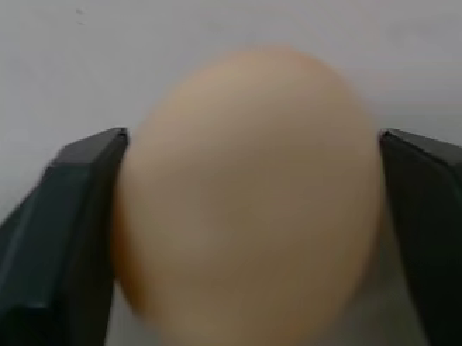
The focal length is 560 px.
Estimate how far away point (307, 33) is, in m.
0.12
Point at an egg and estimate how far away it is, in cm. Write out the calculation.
Location: (248, 206)
Edges: (123, 164), (372, 247)
Size in the image = sqrt((372 - 123)^2 + (247 - 164)^2) = 262 px
Actual size ≈ 4.0 cm
Depth = focal length * actual size / size in the image = 560 * 4.0 / 262 = 8.5 cm
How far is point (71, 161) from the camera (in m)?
0.08
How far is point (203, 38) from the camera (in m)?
0.12
